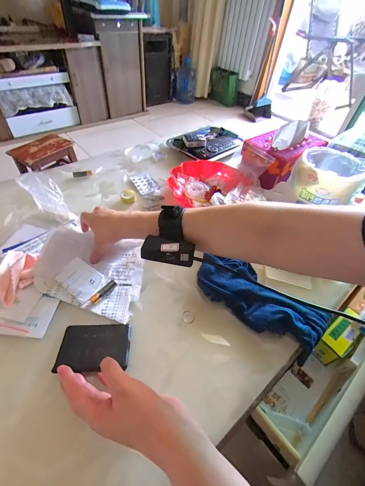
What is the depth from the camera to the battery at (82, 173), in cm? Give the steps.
Edges: (72, 175), (92, 172)
Actual size across the view ≈ 5.4 cm
Size in the image = √((92 − 72)² + (175 − 172)²) = 20 px
Focal length ≈ 230 px
Distance from the camera = focal length × actual size / size in the image = 230 × 5.4 / 20 = 62.1 cm
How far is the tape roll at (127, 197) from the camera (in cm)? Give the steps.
Edges: (120, 197), (136, 197)
Actual size across the view ≈ 3.9 cm
Size in the image = 136 − 120 = 16 px
Distance from the camera = focal length × actual size / size in the image = 230 × 3.9 / 16 = 56.1 cm
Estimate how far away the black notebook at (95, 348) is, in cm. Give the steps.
Edges: (58, 349), (130, 347)
Actual size across the view ≈ 10.2 cm
Size in the image = √((130 − 58)² + (349 − 347)²) = 72 px
Distance from the camera = focal length × actual size / size in the image = 230 × 10.2 / 72 = 32.6 cm
